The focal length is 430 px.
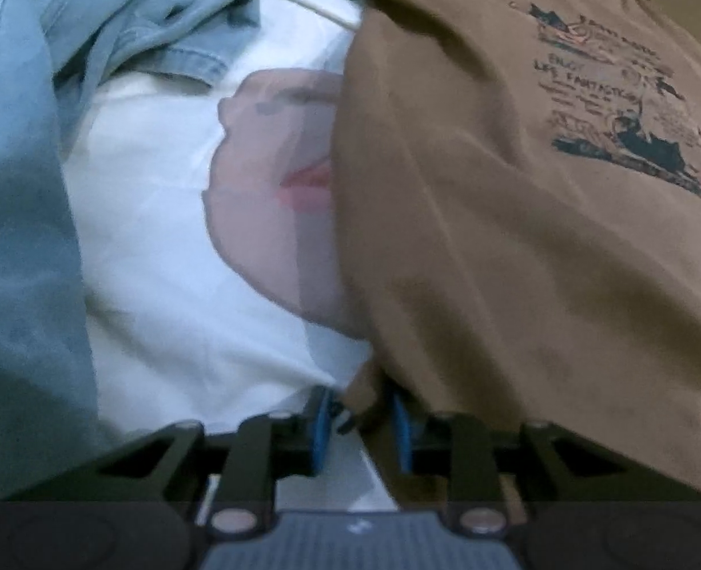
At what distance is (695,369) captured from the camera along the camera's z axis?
0.150 metres

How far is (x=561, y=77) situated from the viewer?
269mm

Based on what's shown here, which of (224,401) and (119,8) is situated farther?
(119,8)

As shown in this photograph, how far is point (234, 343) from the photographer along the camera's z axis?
156 millimetres

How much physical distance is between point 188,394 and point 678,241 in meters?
0.292

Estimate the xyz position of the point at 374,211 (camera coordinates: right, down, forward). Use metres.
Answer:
(0.010, -0.030, 0.171)

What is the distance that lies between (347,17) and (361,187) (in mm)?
161

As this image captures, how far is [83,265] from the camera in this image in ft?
0.520

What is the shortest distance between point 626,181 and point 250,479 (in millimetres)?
274

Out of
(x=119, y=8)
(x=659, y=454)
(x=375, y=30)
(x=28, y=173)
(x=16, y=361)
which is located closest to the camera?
(x=16, y=361)

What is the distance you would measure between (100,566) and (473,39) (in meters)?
0.314

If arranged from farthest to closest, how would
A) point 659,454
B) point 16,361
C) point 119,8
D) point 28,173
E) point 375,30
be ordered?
point 375,30, point 119,8, point 659,454, point 28,173, point 16,361

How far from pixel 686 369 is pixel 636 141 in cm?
18.7

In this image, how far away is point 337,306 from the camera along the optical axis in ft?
0.550

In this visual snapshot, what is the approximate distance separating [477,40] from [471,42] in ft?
0.034

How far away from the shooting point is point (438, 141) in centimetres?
20.2

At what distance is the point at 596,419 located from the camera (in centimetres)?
14.5

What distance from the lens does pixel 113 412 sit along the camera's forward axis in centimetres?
14.2

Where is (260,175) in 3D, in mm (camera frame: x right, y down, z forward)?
(-43, -53, 196)

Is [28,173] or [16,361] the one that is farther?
[28,173]

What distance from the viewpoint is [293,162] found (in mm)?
201

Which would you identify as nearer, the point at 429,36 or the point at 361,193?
the point at 361,193

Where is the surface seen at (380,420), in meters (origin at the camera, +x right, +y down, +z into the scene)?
(0.010, 0.046, 0.139)
